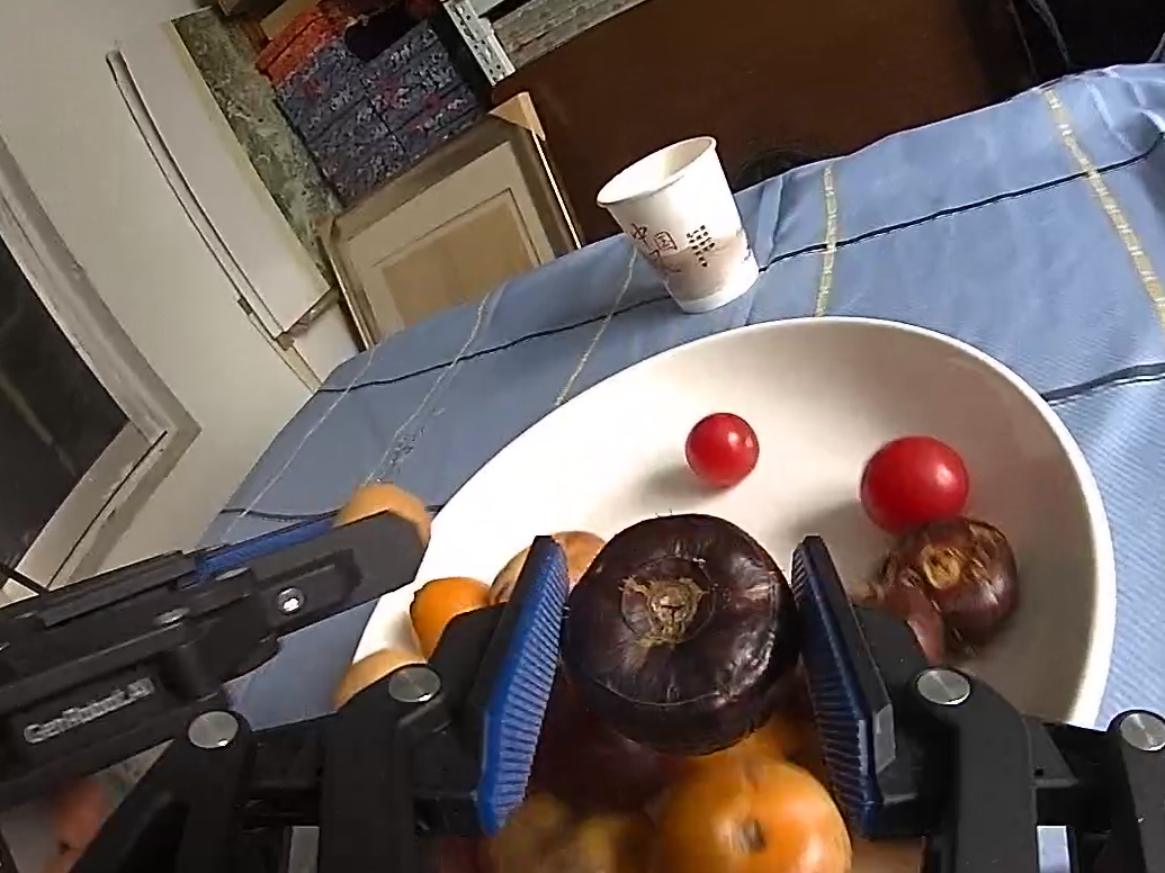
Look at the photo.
width of the paper cup @ [673, 204] - 6 cm
the white bowl @ [823, 392] vs the small red tomato @ [916, 484] closest - the small red tomato
the orange fruit @ [754, 844] vs the paper cup @ [673, 204] nearer - the orange fruit
